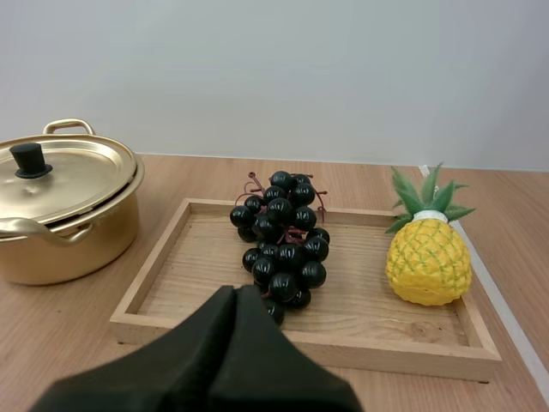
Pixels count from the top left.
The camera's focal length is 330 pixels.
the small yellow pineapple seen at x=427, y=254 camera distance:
230 millimetres.
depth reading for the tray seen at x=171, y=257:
305 millimetres.
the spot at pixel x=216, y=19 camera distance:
386 millimetres.
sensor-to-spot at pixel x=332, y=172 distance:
455 millimetres.
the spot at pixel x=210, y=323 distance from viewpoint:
81 millimetres.
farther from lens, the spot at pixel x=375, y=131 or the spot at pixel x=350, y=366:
The spot at pixel x=375, y=131.
